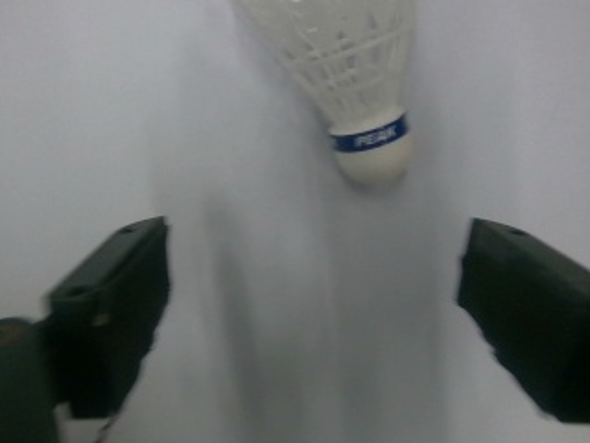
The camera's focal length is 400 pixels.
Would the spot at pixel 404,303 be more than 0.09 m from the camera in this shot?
yes
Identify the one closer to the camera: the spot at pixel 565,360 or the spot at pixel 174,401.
the spot at pixel 565,360
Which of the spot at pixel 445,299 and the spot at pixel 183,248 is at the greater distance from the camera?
the spot at pixel 445,299
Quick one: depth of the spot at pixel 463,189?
0.162 m
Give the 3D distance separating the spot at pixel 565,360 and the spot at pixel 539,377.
0.007 m
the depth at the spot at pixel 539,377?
0.073 m
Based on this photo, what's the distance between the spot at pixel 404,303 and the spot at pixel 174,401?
0.096 m
